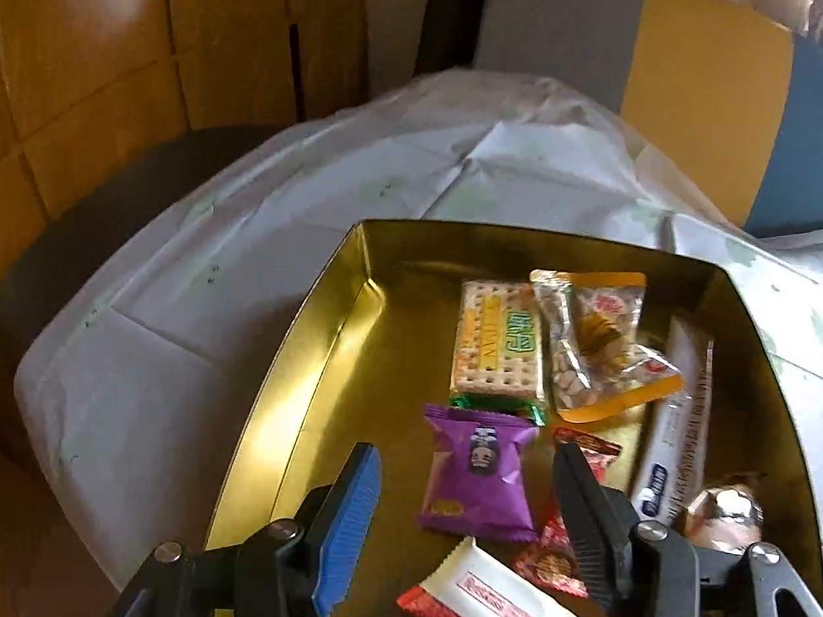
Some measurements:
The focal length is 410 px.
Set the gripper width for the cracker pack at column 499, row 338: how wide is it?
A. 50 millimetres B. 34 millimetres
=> A
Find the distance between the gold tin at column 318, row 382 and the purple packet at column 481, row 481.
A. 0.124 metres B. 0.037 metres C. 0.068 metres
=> A
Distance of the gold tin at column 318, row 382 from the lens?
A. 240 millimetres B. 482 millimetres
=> A
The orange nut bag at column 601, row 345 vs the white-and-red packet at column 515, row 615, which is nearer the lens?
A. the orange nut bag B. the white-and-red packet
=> B
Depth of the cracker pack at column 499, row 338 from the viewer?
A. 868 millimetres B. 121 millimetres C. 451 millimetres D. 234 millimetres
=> D
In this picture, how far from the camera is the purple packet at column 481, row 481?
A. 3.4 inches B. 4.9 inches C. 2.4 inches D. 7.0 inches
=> D
